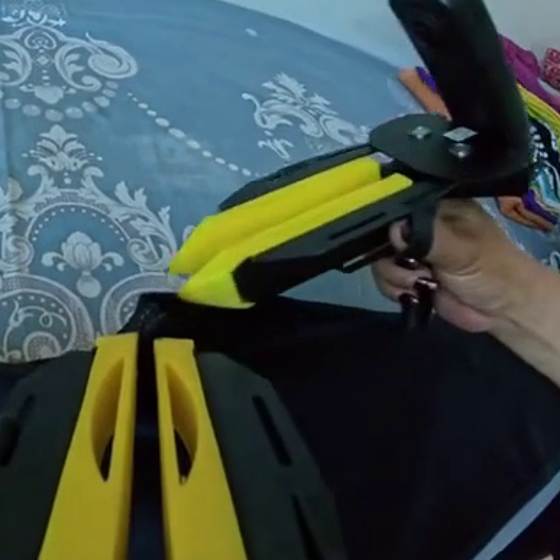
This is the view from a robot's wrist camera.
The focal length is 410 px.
Input: Depth of the spot at pixel (349,366) from the viewer? Answer in mm.
Output: 501
Input: How far into the scene is the spot at pixel (384,372), counting from the camera? Answer in mm.
Output: 529
Input: Work out whether the spot at pixel (408,65) or the spot at pixel (277,336) is the more distant one.
Output: spot at pixel (408,65)
Input: How much farther from the camera is the spot at pixel (185,31) than the spot at pixel (188,113)? Answer in mm.
Output: 191
Input: What distance is the spot at pixel (12,243) from the camera at? Answer in mm.
Output: 393
Input: How far do you reckon the spot at pixel (384,372) is from the spot at pixel (188,113)? Answer in mm.
Output: 523
